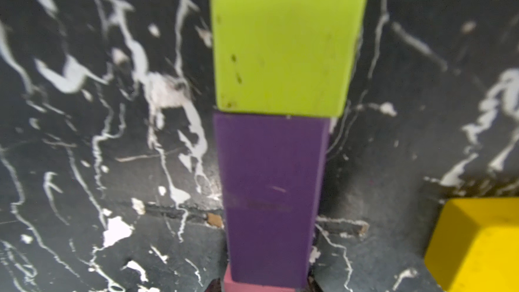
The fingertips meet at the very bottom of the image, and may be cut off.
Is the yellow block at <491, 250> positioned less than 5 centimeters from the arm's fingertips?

no

